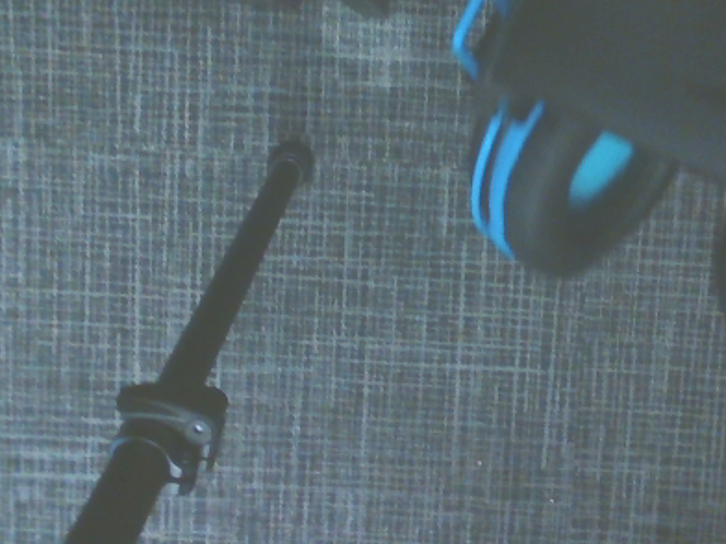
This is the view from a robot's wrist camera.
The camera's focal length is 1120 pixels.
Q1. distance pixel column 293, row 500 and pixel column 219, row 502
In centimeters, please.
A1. 5.5 centimetres

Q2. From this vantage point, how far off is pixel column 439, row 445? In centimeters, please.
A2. 83.5 centimetres

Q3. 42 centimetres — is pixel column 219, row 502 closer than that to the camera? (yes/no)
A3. no

